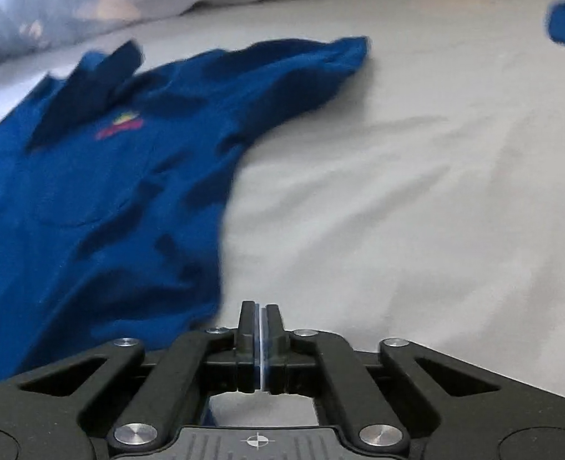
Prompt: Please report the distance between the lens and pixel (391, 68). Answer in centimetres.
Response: Looks like 35.5 cm.

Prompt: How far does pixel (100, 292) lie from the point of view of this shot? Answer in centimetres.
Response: 21.6 cm from the camera.

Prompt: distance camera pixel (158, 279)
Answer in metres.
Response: Around 0.223 m.

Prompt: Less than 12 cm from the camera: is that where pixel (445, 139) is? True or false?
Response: false

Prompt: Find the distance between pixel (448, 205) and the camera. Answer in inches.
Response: Pixel (448, 205) sits about 9.5 in away.

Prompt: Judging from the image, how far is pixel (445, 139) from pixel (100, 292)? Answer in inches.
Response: Looks like 9.7 in.

